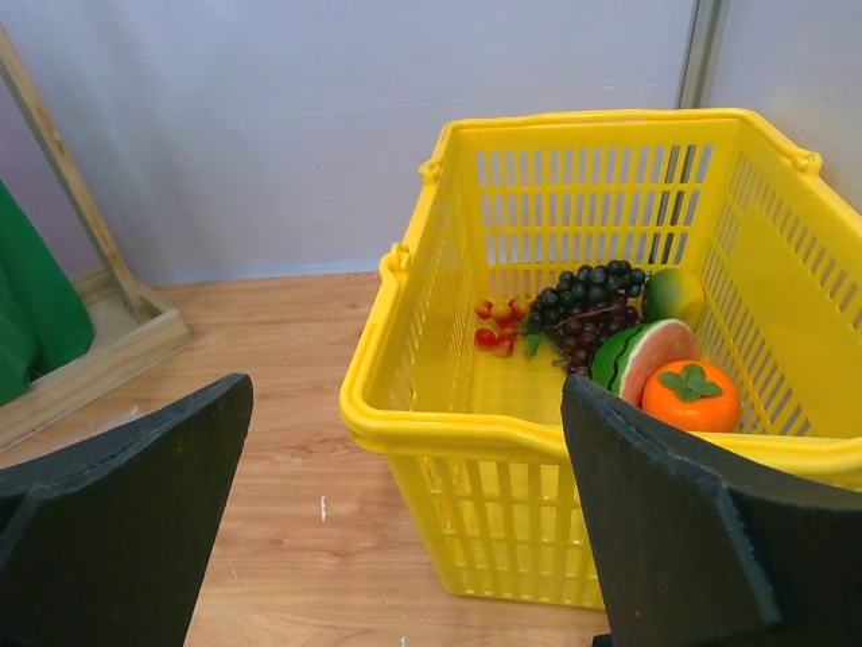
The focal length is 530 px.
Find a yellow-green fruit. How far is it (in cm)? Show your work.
Pixel: (675, 295)
Edge pixels: (644, 290), (703, 301)
Size in the image = √((703 - 644)² + (301 - 290)²) = 60 px
True size ≈ 6.3 cm
Distance from the camera = focal length × true size / size in the image = 530 × 6.3 / 60 = 55.6 cm
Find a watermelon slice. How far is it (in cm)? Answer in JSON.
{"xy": [641, 349], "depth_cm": 49.9}
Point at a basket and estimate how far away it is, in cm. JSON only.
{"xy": [707, 192], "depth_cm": 56.1}
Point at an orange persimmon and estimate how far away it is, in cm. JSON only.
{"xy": [690, 394], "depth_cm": 46.4}
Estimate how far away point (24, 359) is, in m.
0.59
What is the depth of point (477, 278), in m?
0.64
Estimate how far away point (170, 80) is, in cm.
66.8
